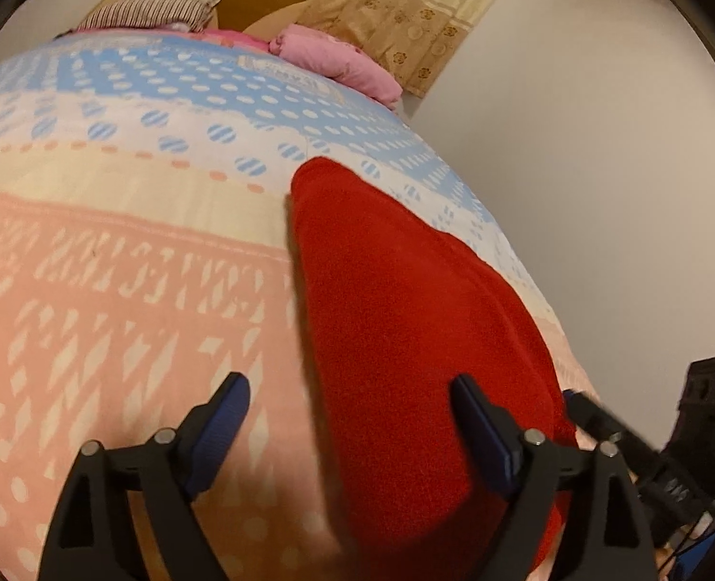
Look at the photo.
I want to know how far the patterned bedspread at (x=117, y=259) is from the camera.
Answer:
111 mm
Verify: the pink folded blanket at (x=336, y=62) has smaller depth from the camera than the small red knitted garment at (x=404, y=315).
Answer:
no
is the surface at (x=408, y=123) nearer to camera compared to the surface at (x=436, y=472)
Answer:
no
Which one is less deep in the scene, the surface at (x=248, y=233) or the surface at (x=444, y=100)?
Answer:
the surface at (x=248, y=233)
